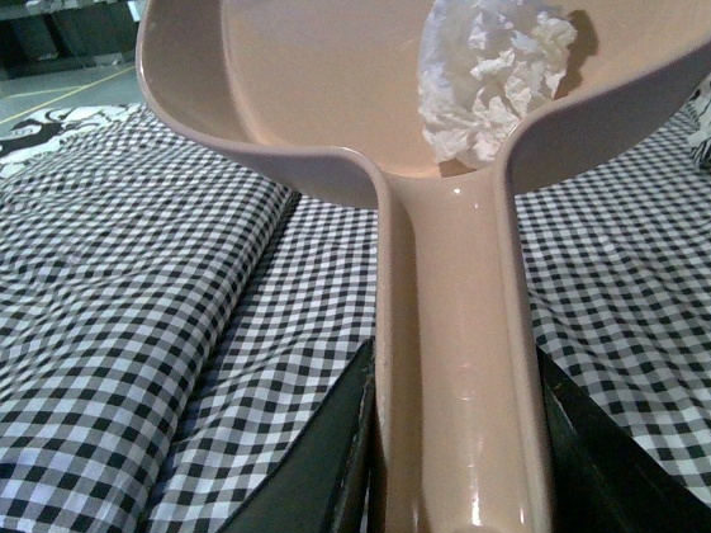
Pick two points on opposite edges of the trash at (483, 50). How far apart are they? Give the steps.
Physical size ≈ 4.9 cm
Opposite edges: (421, 45), (568, 57)
Size in pixels = sqrt((568 - 421)^2 + (57 - 45)^2) = 147 px
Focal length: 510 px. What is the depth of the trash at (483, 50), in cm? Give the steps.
Distance = focal length * physical size / size in pixels = 510 * 4.9 / 147 = 17.0 cm
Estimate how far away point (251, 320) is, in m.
0.574
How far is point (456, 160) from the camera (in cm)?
16.2
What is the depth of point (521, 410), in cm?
7.8
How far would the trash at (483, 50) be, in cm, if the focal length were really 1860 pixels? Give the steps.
Distance = focal length * physical size / size in pixels = 1860 * 4.9 / 147 = 62.0 cm
